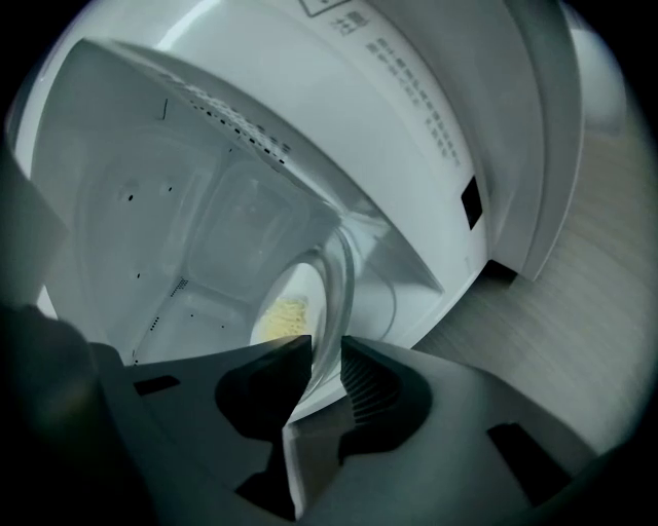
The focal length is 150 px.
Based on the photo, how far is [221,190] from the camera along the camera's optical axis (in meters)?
0.208

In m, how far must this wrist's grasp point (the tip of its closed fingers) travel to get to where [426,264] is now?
0.086

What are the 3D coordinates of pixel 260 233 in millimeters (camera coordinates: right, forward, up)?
(-122, 267, 51)

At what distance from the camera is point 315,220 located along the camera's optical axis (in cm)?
27.8

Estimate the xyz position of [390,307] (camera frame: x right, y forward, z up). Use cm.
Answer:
(4.2, 9.9, -3.1)

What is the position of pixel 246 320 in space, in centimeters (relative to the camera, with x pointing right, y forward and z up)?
(-18.0, 30.9, -12.9)

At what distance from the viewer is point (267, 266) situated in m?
0.302

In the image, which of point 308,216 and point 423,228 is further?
point 308,216

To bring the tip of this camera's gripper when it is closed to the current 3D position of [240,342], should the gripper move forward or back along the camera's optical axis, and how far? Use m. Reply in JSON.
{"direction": "forward", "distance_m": 0.151}

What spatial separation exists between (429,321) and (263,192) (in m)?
0.272

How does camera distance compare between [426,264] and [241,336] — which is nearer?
[426,264]

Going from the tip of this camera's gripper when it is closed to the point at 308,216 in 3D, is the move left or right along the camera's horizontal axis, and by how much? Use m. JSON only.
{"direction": "left", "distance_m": 0.028}

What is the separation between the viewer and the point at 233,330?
279 millimetres

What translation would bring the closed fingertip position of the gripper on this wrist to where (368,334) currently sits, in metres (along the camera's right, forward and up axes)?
(0.035, -0.005, 0.002)

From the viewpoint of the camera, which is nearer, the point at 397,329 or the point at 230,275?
the point at 397,329

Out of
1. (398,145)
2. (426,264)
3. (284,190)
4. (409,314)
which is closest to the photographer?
(398,145)

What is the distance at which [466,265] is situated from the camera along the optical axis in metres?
0.068

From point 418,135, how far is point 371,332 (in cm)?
10.9

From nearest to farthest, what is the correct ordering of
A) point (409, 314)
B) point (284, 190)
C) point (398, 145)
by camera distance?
point (398, 145), point (409, 314), point (284, 190)

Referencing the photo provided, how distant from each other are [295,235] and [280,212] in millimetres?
53

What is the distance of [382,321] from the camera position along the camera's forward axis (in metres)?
0.099

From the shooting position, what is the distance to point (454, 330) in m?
0.095

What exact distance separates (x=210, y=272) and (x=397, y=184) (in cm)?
34.9

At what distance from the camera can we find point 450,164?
0.036 metres

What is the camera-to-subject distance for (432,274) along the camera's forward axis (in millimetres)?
61

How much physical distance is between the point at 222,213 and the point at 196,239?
72 mm

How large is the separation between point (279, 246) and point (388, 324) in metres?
0.246
